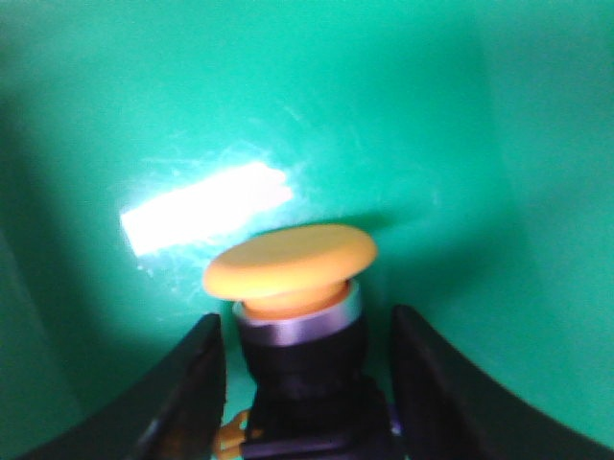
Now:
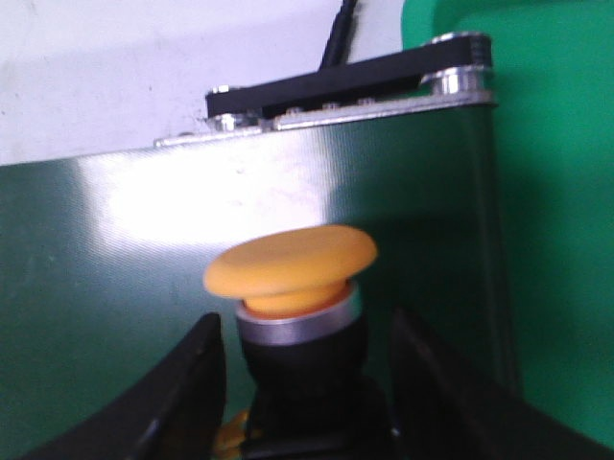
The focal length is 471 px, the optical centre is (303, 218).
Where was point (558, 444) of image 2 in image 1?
on the gripper
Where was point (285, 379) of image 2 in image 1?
moved
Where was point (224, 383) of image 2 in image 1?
on the gripper
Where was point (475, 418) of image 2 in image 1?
on the gripper
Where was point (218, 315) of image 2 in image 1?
on the gripper
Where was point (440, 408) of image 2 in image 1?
on the gripper
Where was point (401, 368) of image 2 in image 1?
on the gripper
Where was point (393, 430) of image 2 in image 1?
on the gripper
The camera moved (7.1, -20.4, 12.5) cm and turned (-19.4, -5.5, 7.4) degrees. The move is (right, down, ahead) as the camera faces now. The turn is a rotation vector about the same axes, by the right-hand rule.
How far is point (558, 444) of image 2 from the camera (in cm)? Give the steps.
In image 1: it moves with the camera, so can't triangulate
Depth by eye ≈ 6.2 cm
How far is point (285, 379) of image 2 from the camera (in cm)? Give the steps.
In image 1: it moved, so can't triangulate
Depth by eye ≈ 9.7 cm
